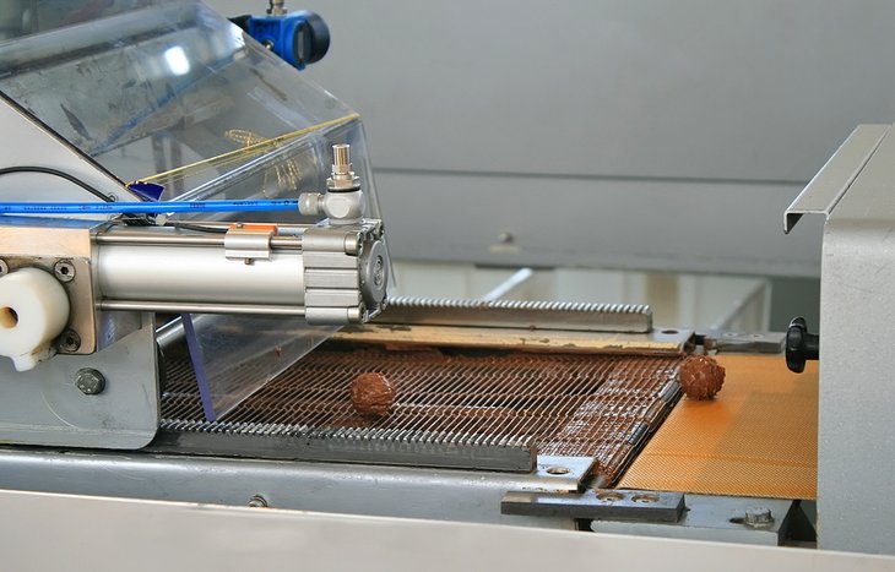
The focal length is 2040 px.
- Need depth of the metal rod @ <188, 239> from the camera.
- 1.45 meters from the camera.
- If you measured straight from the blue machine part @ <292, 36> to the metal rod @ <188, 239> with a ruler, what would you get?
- Straight line: 0.51 meters.
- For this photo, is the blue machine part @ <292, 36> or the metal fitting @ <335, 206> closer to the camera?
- I'd say the metal fitting.
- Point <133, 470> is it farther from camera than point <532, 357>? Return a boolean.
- False
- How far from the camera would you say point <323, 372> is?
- Around 1.79 meters.
